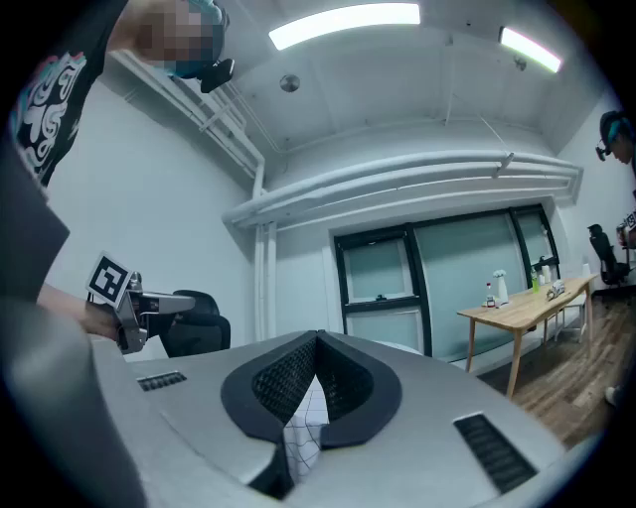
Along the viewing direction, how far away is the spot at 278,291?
About 1.69 m.
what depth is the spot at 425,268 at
About 1.52 m.
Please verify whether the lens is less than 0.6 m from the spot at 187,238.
No.
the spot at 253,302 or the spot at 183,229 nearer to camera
The spot at 183,229.
